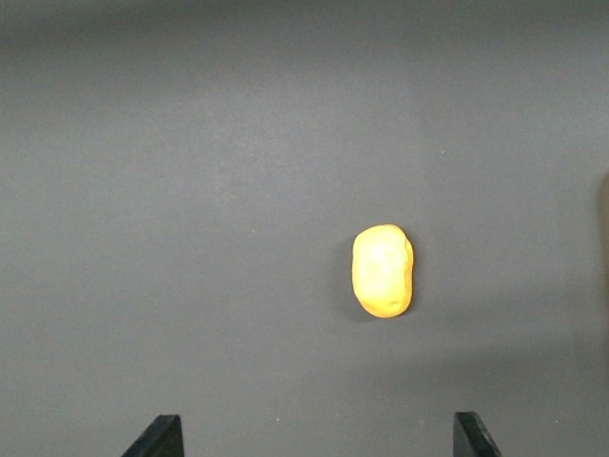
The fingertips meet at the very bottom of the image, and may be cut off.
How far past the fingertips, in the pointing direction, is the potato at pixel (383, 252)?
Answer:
293mm
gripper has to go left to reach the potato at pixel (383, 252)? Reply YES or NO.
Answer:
NO
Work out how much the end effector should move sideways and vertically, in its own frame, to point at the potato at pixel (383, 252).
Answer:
right 44mm and up 53mm
